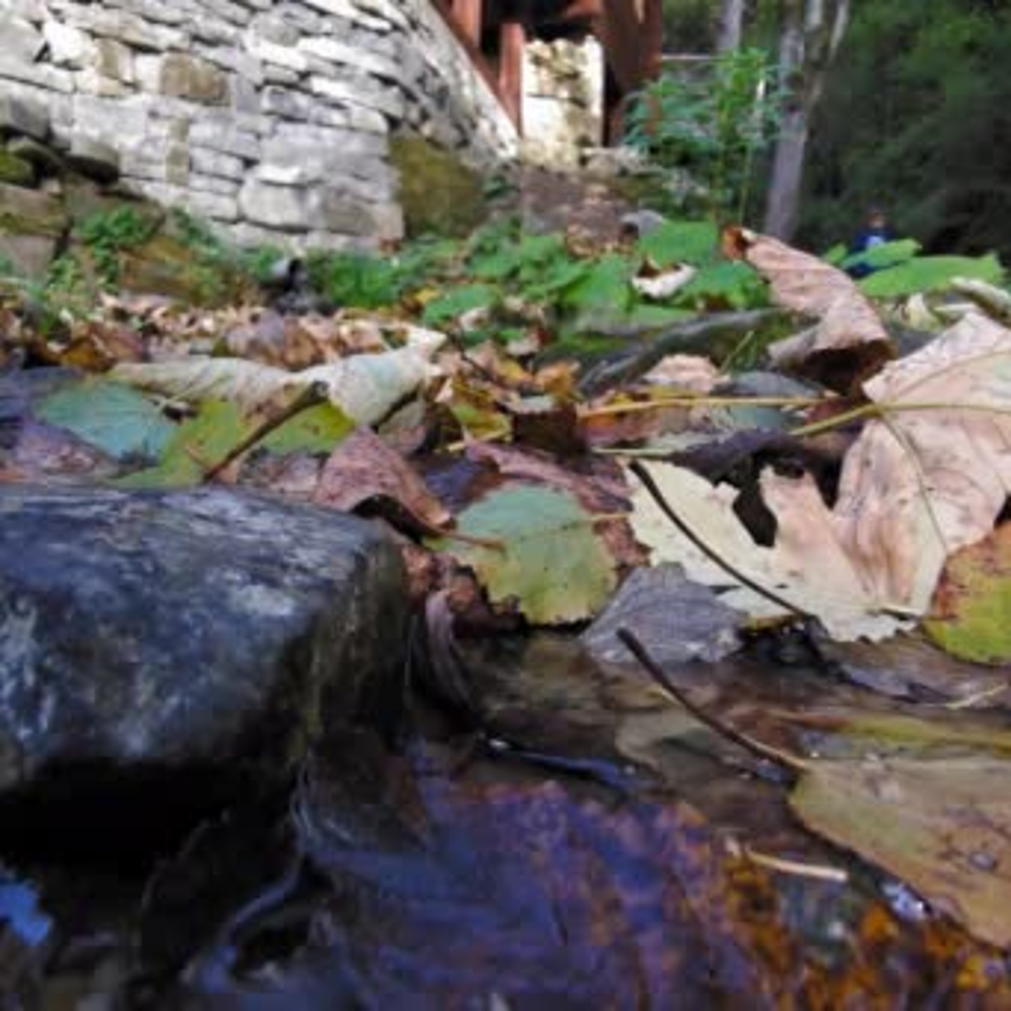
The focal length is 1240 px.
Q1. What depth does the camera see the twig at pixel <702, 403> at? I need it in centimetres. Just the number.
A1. 46.8

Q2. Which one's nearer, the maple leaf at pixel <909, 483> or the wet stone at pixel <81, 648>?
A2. wet stone

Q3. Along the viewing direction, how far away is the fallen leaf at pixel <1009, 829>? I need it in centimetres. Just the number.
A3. 25.5

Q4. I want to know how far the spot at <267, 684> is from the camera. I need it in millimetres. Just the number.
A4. 257

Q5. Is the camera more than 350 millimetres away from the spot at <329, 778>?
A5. nope

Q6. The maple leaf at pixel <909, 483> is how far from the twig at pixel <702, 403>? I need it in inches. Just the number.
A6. 4.0

